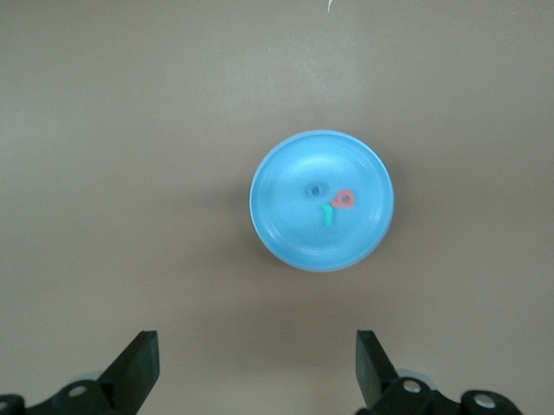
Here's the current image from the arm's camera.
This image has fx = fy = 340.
the blue plate at pixel (294, 242) L-R distance from jaws: Right: 3.2 centimetres.
remaining end effector advance to the blue plate at pixel (294, 242): 32.9 centimetres.
